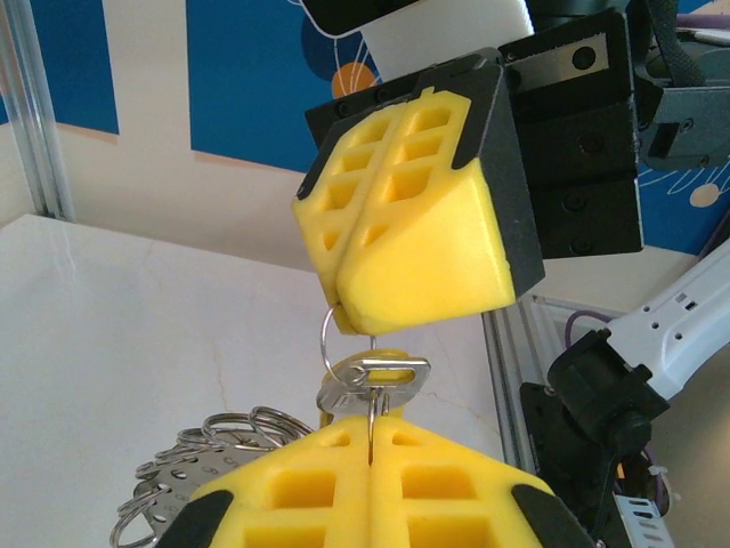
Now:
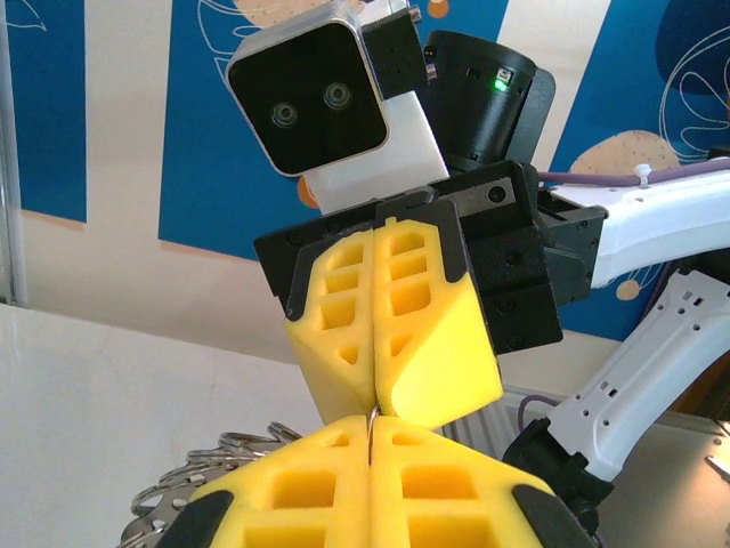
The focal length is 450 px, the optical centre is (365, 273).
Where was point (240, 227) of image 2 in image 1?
[274, 134]
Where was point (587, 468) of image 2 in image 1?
[650, 381]
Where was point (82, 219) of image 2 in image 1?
[115, 131]
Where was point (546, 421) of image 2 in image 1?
[606, 332]
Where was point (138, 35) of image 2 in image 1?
out of view
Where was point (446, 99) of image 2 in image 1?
out of view
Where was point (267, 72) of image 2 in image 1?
moved
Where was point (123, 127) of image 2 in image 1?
[145, 25]
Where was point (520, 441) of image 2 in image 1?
[572, 352]
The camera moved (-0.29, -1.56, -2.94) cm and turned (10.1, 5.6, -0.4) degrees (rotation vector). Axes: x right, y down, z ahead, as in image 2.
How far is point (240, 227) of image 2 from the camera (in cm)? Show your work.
Match in image 1: (274, 134)
Lens distortion: small
With the camera's turn undone = (274, 134) rotated by (-10.1, -5.6, 0.4) degrees = (232, 214)
Shift in y = 214 - 227 = -13 px
Pixels from centre = 214 - 273 = -59 px
Depth = (focal length · move down - pixels from centre · move ahead) / shift = (450 · (-1.56) - (-59) · (-2.94)) / (-13) = (-702 - 173.46) / (-13) = -875.46 / (-13) = 67.3 cm
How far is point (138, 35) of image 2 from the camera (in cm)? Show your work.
Match in image 1: out of view, so can't triangulate
Estimated depth ≈ 58.3 cm
